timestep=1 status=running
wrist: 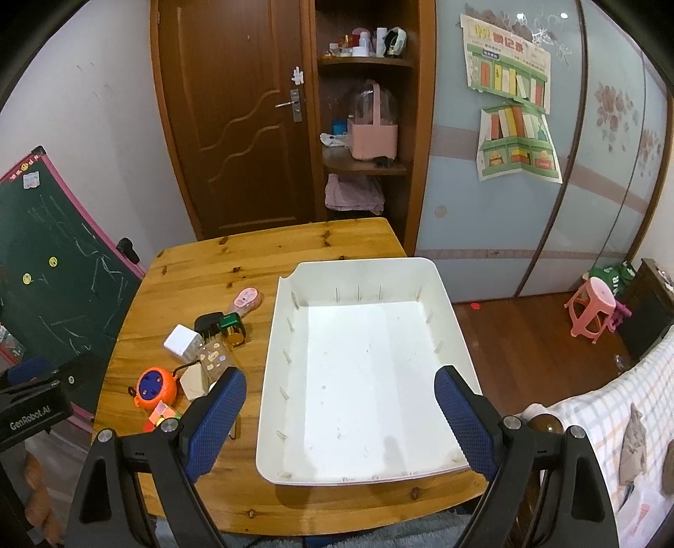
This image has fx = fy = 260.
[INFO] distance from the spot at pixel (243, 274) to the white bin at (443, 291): 398 millimeters.
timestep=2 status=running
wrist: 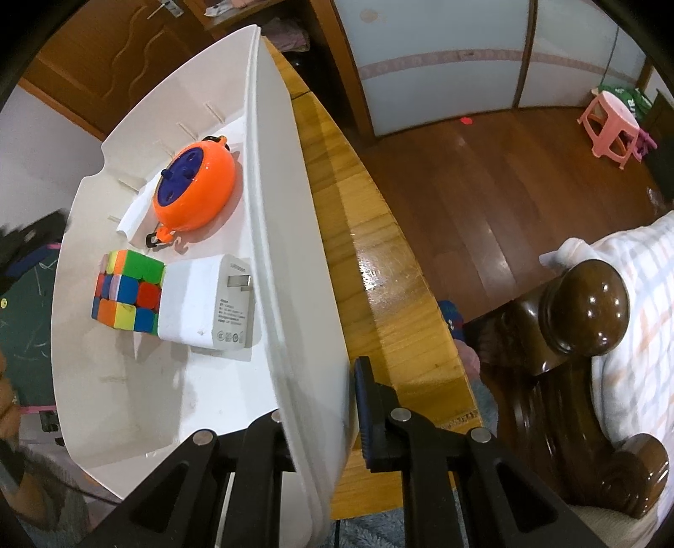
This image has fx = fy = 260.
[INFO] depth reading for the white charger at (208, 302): 126 millimeters.
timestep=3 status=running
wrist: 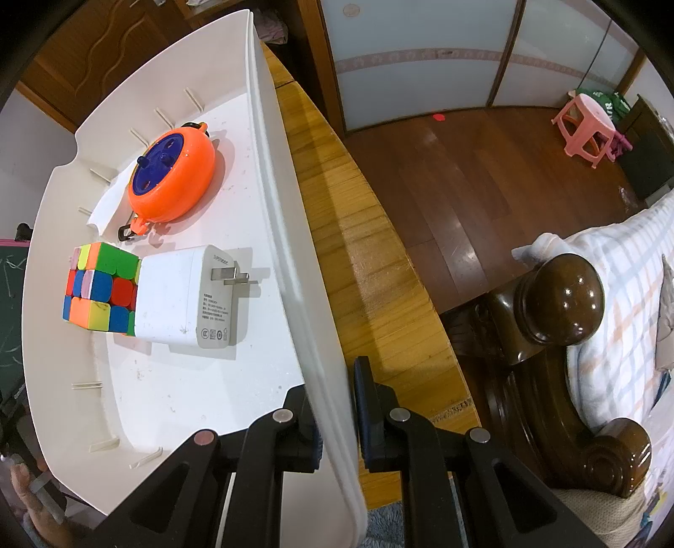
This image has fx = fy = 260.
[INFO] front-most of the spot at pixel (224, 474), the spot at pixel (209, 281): The spot at pixel (224, 474).
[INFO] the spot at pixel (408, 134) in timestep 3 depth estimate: 872 millimeters.
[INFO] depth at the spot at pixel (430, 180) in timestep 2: 824 millimeters.
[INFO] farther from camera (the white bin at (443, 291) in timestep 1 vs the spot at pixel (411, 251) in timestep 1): The spot at pixel (411, 251) in timestep 1.
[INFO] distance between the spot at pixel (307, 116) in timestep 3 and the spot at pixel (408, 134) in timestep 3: 924 millimeters.
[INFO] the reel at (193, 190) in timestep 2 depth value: 145 millimeters.
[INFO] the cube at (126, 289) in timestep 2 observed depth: 130 millimeters.
